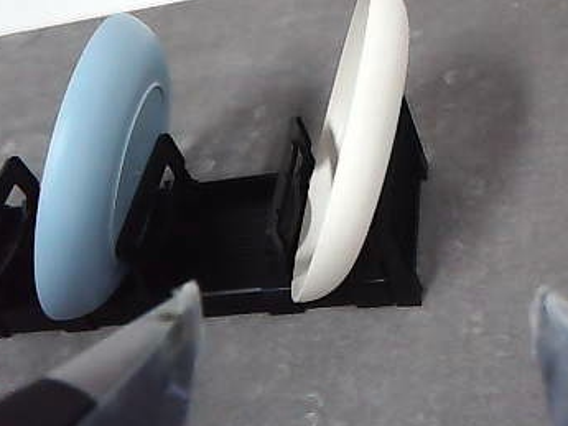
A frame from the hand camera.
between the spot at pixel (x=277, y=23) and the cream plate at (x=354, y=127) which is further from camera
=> The spot at pixel (x=277, y=23).
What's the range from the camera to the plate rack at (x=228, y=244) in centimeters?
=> 55.1 centimetres.
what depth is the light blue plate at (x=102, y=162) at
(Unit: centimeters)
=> 41.8 centimetres.
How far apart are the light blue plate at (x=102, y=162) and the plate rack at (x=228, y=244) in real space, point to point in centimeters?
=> 15.3 centimetres.
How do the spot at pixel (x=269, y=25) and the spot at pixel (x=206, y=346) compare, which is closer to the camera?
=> The spot at pixel (x=206, y=346).
